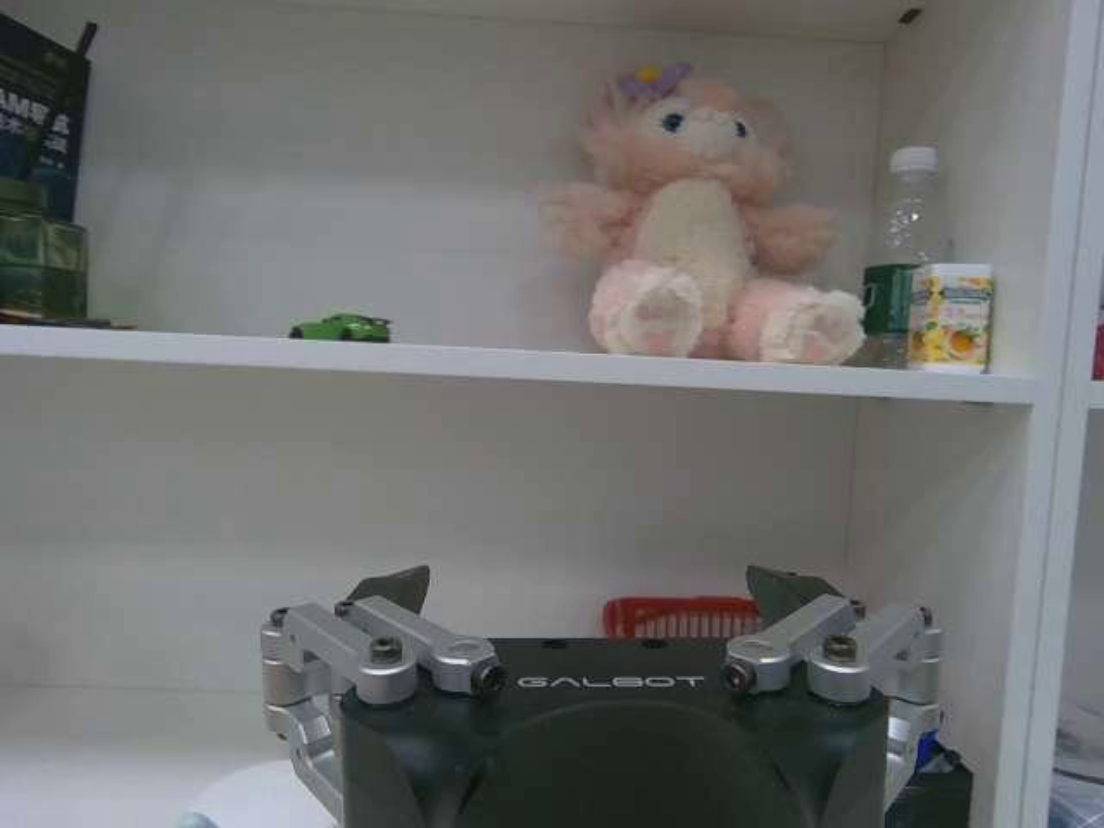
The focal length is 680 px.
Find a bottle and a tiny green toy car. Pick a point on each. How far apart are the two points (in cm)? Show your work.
Bottle: pixel (909, 233), depth ~ 52.7 cm
Tiny green toy car: pixel (342, 326), depth ~ 50.1 cm
Gap in the image plane ~ 44.1 cm
Depth gap = 52.7 - 50.1 = 2.6 cm
Distance = sqrt(gap in the image plane**2 + depth gap**2) = sqrt(44.1**2 + 2.6**2) = 44.2 cm
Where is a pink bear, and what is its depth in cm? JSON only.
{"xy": [687, 233], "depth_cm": 53.9}
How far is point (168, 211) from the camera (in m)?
0.644
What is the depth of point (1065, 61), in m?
0.430
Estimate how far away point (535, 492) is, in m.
0.676
